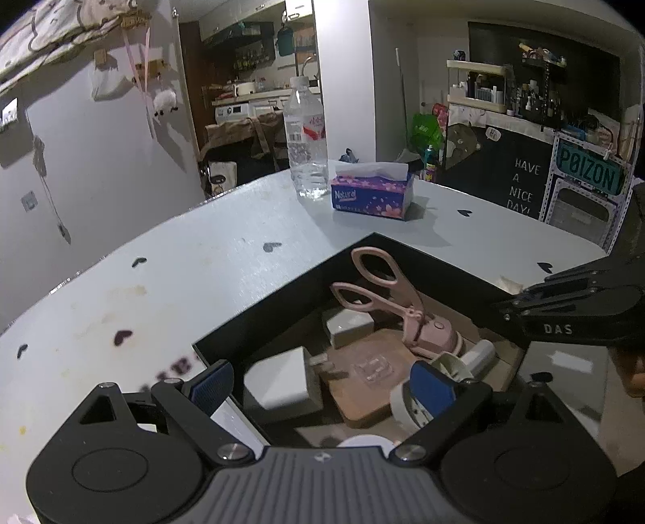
Query: how far away is the pink eyelash curler at (397, 306) from the camera in this shot
Round it. Use a full sentence.
Result: The pink eyelash curler at (397, 306) has a depth from the camera of 24 cm.
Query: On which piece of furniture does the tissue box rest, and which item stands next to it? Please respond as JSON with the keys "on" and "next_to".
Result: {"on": "white table", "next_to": "clear plastic bottle"}
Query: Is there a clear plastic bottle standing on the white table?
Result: Yes, a clear plastic bottle is standing on the white table.
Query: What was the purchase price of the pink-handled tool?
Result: The purchase price of the pink-handled tool cannot be determined from the photo.
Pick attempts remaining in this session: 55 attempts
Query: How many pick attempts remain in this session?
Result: There are 55 attempts remaining in this session.
